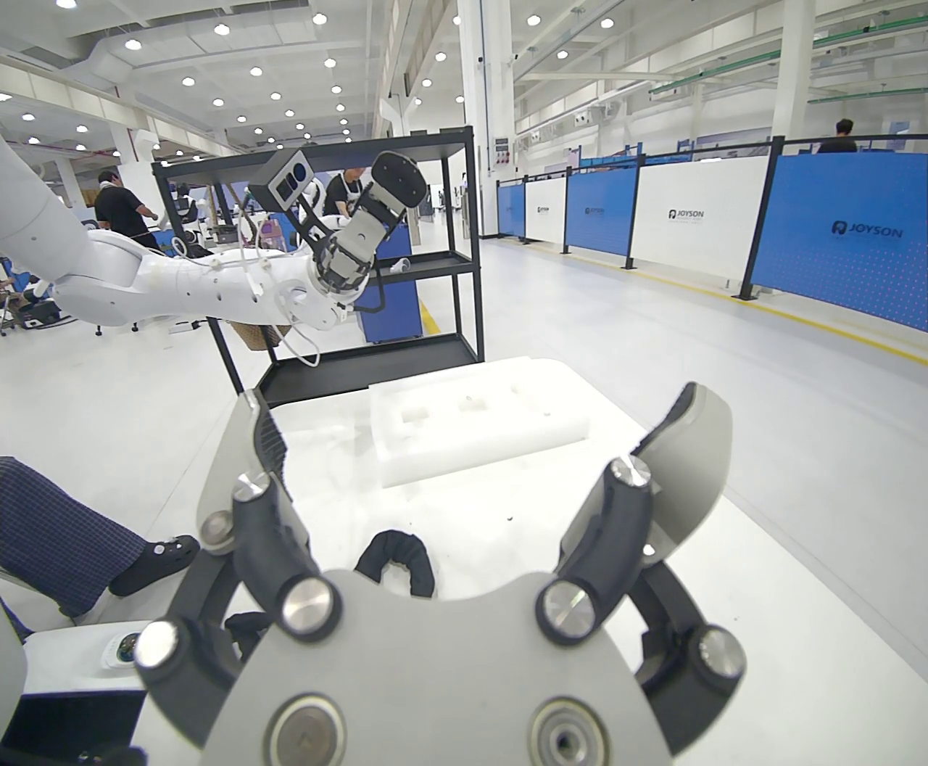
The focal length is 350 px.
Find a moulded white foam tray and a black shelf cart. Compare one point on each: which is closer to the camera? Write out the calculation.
Moulded white foam tray: at (472, 416), depth ≈ 50.9 cm
Black shelf cart: at (343, 371), depth ≈ 110.3 cm
Depths: 50.9 < 110.3
Closer: moulded white foam tray
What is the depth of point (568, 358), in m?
1.967
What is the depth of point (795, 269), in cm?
224.0
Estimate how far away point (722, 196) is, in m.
2.610
